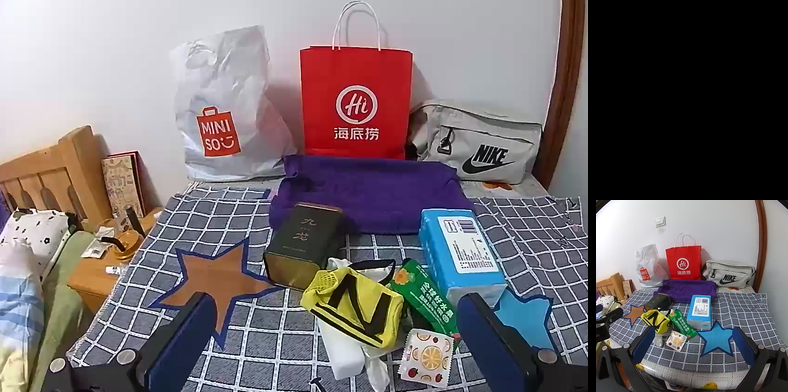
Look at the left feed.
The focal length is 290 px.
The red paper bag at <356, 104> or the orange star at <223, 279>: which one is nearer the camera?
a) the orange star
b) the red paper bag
a

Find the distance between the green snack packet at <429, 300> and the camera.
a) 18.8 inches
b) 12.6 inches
b

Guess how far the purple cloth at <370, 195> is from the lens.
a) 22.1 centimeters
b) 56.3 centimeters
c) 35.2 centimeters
b

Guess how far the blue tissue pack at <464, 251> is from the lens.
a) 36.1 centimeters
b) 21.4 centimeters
a

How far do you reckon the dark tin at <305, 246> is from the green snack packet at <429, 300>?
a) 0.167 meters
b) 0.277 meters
a

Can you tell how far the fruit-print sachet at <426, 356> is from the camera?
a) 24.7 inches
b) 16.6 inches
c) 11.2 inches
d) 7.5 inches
c

